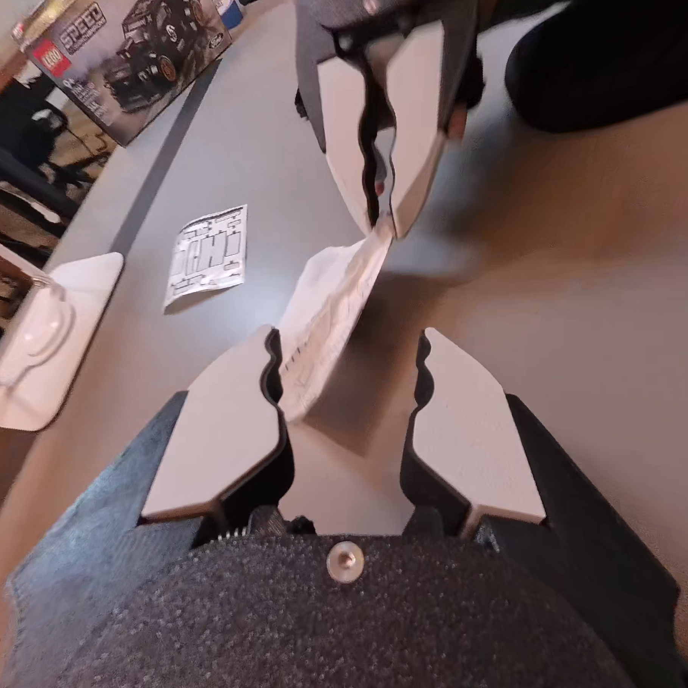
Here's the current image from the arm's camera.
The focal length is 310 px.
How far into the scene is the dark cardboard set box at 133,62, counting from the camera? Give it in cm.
48.9 centimeters, roughly.
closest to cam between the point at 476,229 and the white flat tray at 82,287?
The point at 476,229, by the look of it.
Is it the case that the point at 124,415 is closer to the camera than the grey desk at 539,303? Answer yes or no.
No.
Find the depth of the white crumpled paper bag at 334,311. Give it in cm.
18.5 centimeters or so.
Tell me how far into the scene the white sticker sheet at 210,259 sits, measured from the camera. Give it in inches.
Roughly 12.6 inches from the viewpoint.
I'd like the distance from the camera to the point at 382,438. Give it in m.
The point at 382,438 sits about 0.189 meters away.
